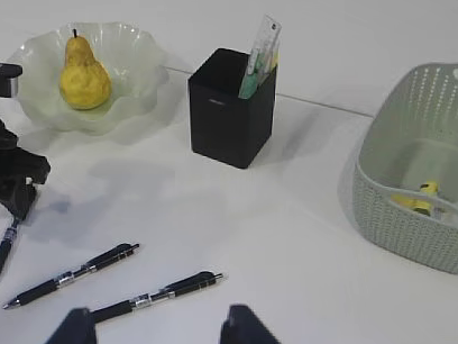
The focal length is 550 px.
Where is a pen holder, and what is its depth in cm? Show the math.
Pixel: (230, 127)
Opposite edges: (224, 162), (235, 52)
Span in the image = √((235 - 224)² + (162 - 52)²) = 111 px
True span ≈ 12.3 cm
Distance from the camera = focal length × true span / span in the image = 550 × 12.3 / 111 = 60.9 cm
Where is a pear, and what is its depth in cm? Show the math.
Pixel: (85, 87)
Opposite edges: (60, 84), (97, 60)
Span in the image = √((97 - 60)² + (84 - 60)²) = 44 px
True span ≈ 5.7 cm
Distance from the camera = focal length × true span / span in the image = 550 × 5.7 / 44 = 71.2 cm
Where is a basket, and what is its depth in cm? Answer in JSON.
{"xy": [445, 129], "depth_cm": 62.2}
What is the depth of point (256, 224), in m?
0.58
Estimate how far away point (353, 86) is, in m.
0.72
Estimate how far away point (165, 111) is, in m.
0.73
